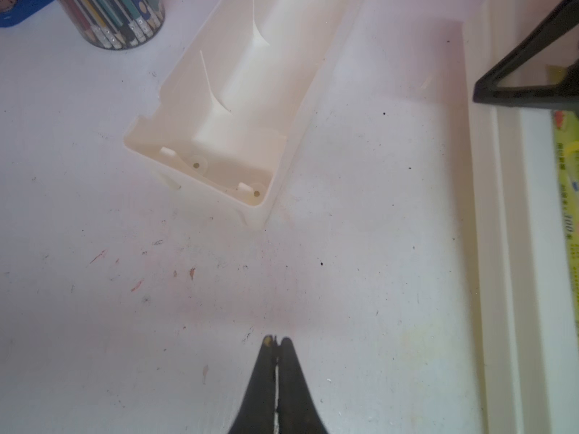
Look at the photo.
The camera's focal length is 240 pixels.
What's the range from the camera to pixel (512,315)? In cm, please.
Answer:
15.5
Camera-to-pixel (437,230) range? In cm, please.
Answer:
20.8
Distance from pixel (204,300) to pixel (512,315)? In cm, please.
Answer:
19.5
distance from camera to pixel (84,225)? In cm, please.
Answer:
17.4
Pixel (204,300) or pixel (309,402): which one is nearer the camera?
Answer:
pixel (309,402)
